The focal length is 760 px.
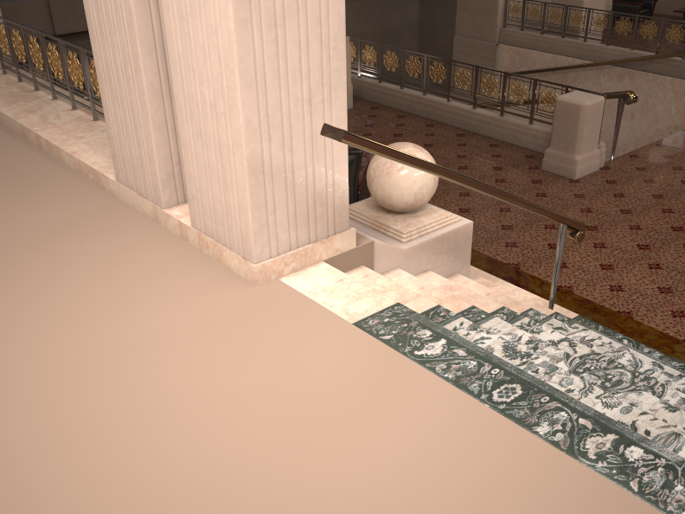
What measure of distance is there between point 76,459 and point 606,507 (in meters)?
2.08

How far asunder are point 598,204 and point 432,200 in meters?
1.65

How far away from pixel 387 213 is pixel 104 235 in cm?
193

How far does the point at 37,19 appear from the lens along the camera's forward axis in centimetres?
1551

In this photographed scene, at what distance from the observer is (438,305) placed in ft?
14.3

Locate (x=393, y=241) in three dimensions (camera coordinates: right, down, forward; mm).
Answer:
(346, -98, 5132)

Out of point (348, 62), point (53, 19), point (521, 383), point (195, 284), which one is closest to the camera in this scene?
point (521, 383)

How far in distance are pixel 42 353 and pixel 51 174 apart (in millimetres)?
2606

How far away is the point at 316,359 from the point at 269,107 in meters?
1.33

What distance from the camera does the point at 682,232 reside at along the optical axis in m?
7.05

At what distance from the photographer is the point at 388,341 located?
3.77 meters

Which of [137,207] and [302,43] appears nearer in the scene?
[302,43]

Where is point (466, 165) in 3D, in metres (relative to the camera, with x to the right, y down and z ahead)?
(1.40, -1.02, 8.71)

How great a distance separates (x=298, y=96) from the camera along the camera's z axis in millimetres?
4088

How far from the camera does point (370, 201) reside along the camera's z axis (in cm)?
564

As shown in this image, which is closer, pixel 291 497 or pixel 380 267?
pixel 291 497

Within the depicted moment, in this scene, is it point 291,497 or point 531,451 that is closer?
point 291,497

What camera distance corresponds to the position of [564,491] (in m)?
2.83

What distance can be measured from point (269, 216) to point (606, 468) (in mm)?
2204

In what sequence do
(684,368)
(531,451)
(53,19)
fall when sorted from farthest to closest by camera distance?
1. (53,19)
2. (684,368)
3. (531,451)

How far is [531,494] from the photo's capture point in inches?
111

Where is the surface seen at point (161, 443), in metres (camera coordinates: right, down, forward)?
(-0.75, 0.77, 3.12)

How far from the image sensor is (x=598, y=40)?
1288cm
